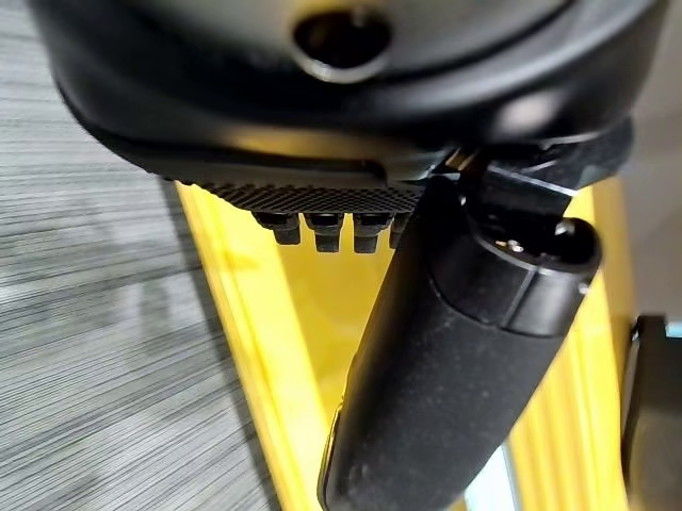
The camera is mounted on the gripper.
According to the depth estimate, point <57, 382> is 0.44 metres from the camera.
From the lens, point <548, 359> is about 0.07 metres away.
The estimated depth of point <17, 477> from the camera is 0.40 metres.
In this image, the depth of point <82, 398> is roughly 0.46 metres.
